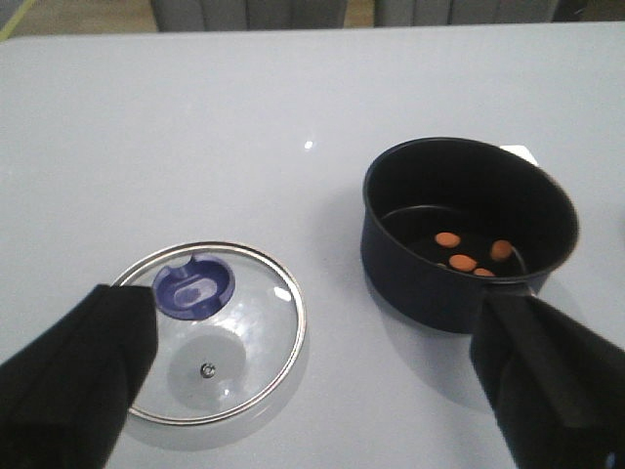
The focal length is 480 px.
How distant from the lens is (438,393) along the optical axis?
367 millimetres

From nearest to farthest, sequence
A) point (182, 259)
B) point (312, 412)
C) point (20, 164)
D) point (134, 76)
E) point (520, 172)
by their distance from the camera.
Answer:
1. point (312, 412)
2. point (520, 172)
3. point (182, 259)
4. point (20, 164)
5. point (134, 76)

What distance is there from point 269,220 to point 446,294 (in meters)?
0.207

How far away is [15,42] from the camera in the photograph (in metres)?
0.761

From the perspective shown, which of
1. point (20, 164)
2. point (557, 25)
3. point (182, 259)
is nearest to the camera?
point (182, 259)

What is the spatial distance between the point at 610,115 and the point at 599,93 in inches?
2.36

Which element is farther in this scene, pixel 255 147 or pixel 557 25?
pixel 557 25

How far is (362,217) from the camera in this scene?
1.638 feet

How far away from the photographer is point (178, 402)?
0.356m

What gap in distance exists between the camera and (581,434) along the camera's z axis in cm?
7.0

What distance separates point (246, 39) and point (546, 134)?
19.03 inches

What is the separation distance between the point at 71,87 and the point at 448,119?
51.7cm

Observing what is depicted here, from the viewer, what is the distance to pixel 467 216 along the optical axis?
1.601 ft

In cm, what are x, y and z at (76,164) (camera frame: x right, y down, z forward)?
(-27.0, -5.5, 55.0)

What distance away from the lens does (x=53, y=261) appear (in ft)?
1.471

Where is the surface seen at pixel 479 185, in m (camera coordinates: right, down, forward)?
(0.160, -0.027, 0.462)

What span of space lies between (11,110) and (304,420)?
54.9 cm

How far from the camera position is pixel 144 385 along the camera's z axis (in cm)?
36.4

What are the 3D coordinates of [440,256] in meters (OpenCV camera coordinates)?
(0.122, 0.042, 0.459)

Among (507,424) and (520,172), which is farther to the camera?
(520,172)

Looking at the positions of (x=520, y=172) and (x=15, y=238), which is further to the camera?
(x=15, y=238)

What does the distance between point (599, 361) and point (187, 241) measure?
422 millimetres

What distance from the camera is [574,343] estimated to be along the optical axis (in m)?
0.082
